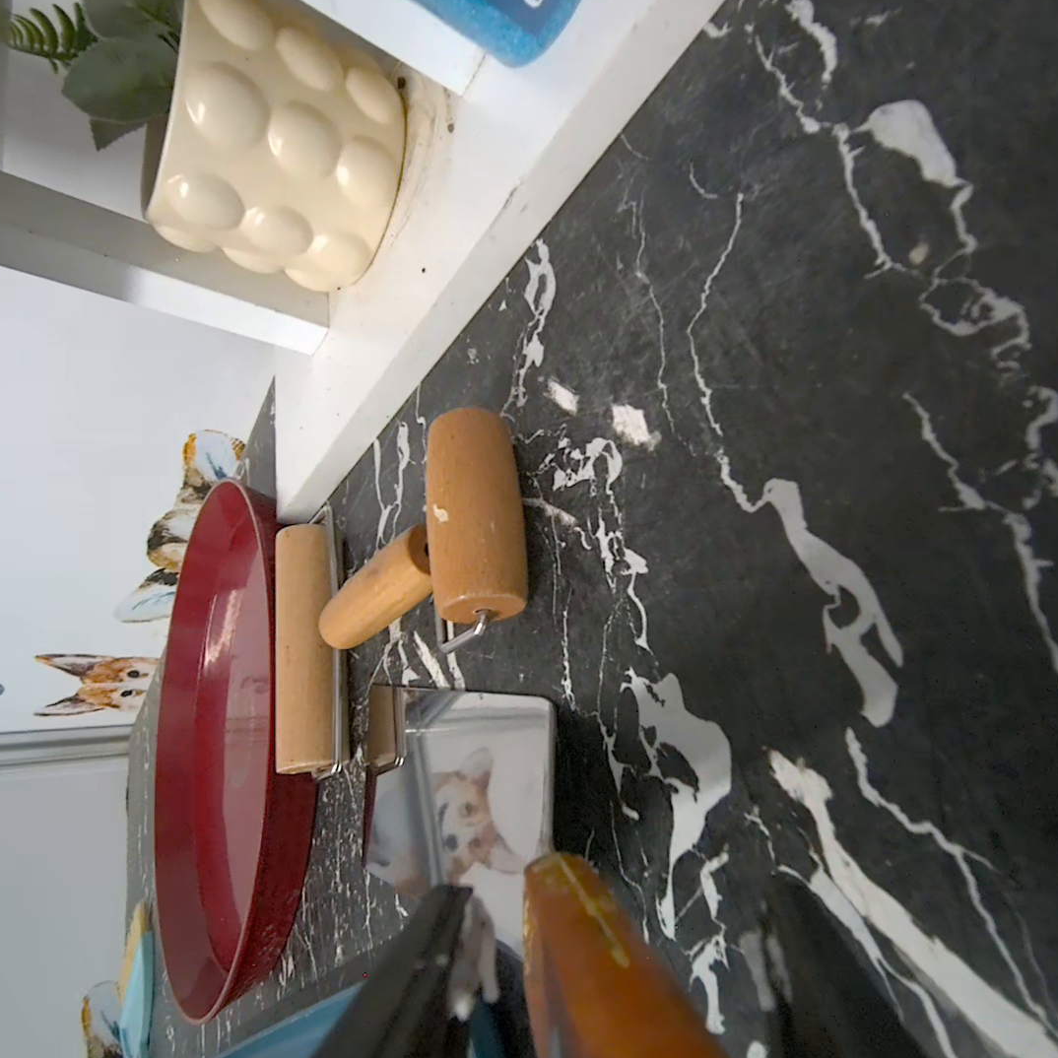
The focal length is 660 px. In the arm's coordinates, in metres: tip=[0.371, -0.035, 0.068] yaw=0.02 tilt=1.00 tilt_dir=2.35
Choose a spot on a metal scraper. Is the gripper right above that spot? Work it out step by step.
Metal scraper: pixel (478, 791)
Going straight down, the gripper lands at: (621, 916)
Gap right in the image ≈ -0.110 m
Gap up in the image ≈ -0.001 m
Image right, in the arm's axes = (cos(yaw), sin(yaw)) = (cos(0.02), sin(0.02)) = (1.000, 0.020)
Image up, in the arm's axes = (-sin(yaw), cos(yaw)) = (-0.020, 1.000)
Move = gap right × image right + gap up × image up = -0.110 × (1.000, 0.020) + (-0.001) × (-0.020, 1.000) = (-0.110, -0.003) m
Goal = tip + move = (0.371, -0.035) + (-0.110, -0.003) = (0.261, -0.038) m
Length of the move = √((-0.110)² + (-0.003)²) = 0.110 m
Lined up (within 0.02 m)? 0.110 ≥ 0.02, so no
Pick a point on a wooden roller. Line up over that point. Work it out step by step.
Wooden roller: pixel (468, 515)
Going straight down, the gripper lands at: (621, 916)
Gap right in the image ≈ -0.096 m
Gap up in the image ≈ 0.075 m
Image right, in the arm's axes = (cos(yaw), sin(yaw)) = (cos(0.02), sin(0.02)) = (1.000, 0.020)
Image up, in the arm's axes = (-sin(yaw), cos(yaw)) = (-0.020, 1.000)
Move = gap right × image right + gap up × image up = -0.096 × (1.000, 0.020) + 0.075 × (-0.020, 1.000) = (-0.098, 0.073) m
Goal = tip + move = (0.371, -0.035) + (-0.098, 0.073) = (0.273, 0.038) m
Length of the move = √((-0.098)² + 0.073²) = 0.122 m
Lined up before the move (within 0.02 m)? 0.122 ≥ 0.02, so no
